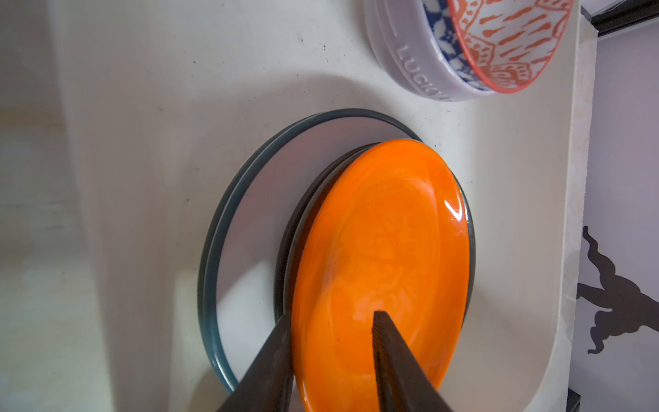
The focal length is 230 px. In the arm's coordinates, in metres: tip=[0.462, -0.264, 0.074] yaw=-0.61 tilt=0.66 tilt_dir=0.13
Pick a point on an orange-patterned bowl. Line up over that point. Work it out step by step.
Orange-patterned bowl: pixel (388, 253)
Going straight down, the gripper lands at: (319, 319)
Offset right in the image ≈ 0.055 m
Offset up in the image ≈ 0.015 m
Image right, in the arm's axes = (cos(yaw), sin(yaw)) = (cos(-0.61), sin(-0.61)) = (0.820, -0.573)
Image up, in the arm's axes = (-sin(yaw), cos(yaw)) = (0.573, 0.820)
Move = offset right · image right + offset up · image up = 0.055 · (0.820, -0.573) + 0.015 · (0.573, 0.820) = (0.054, -0.019) m
Target = tip + move = (0.462, -0.264) + (0.054, -0.019) = (0.516, -0.283) m
Length of the move = √(0.054² + (-0.019)²) = 0.057 m
Lined up before the move (within 0.02 m)? 0.057 ≥ 0.02, so no
